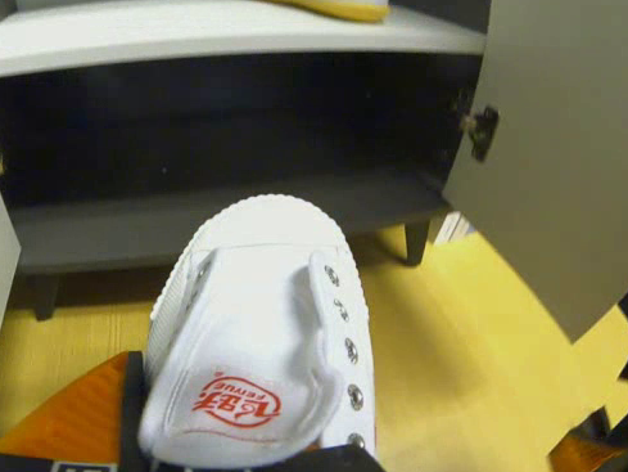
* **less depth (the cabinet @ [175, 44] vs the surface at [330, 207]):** The cabinet @ [175, 44]
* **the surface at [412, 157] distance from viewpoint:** 52 centimetres
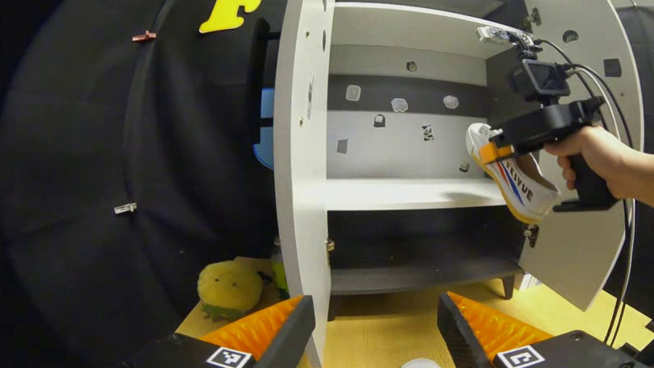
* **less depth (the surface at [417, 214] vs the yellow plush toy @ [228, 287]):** The yellow plush toy @ [228, 287]
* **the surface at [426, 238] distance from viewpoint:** 67 centimetres
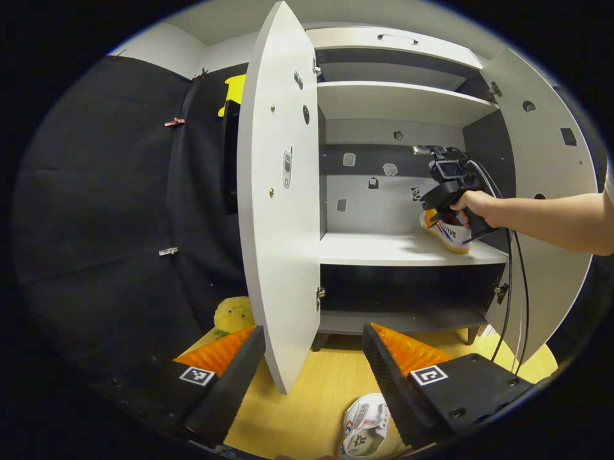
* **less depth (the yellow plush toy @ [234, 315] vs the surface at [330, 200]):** The yellow plush toy @ [234, 315]
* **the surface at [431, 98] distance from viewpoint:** 35 centimetres
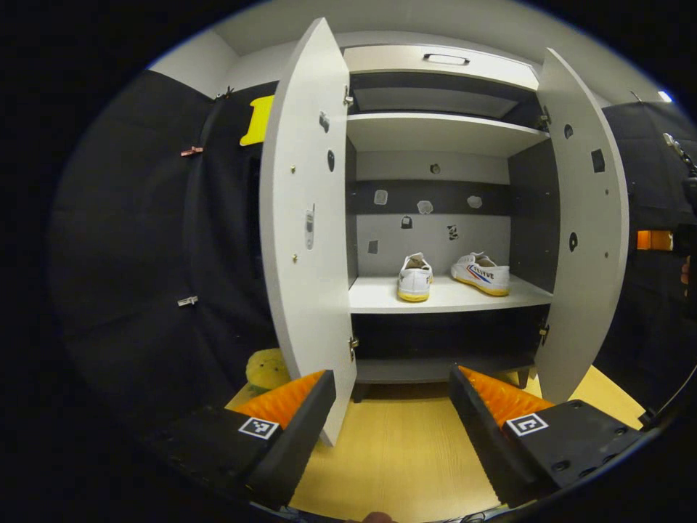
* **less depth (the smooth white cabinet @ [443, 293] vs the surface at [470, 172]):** The smooth white cabinet @ [443, 293]
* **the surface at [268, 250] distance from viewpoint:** 20 centimetres
